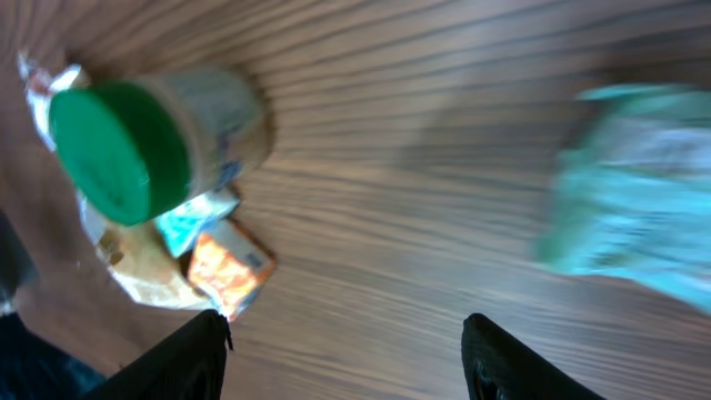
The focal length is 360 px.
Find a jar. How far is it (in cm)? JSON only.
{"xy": [159, 135], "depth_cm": 15.3}
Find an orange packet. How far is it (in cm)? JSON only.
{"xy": [233, 265], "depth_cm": 24.6}
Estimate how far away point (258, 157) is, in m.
0.213
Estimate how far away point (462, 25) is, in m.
0.146
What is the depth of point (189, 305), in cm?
28.4
